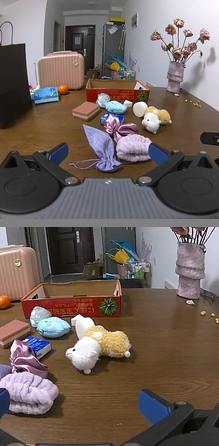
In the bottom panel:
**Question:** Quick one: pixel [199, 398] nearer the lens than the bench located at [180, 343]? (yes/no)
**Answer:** yes

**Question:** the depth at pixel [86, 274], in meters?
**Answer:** 4.444 meters

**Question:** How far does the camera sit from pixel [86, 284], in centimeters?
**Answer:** 80.5 centimeters

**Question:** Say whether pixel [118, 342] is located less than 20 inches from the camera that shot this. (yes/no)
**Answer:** yes

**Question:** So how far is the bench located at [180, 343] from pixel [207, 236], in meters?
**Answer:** 0.742 meters

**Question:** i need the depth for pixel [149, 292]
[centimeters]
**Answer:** 87.8 centimeters

